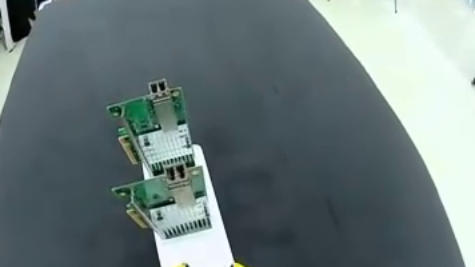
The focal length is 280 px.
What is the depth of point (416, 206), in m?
0.312
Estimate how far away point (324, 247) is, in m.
0.299
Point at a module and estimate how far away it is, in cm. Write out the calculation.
Position in the image: (152, 131)
Endpoints: (119, 139), (187, 119)
Size in the image = sqrt((187 - 119)^2 + (139 - 119)^2) = 71 px
Actual size: about 6.6 cm
Depth = focal length * actual size / size in the image = 280 * 6.6 / 71 = 26.0 cm
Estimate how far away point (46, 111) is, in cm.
41.7
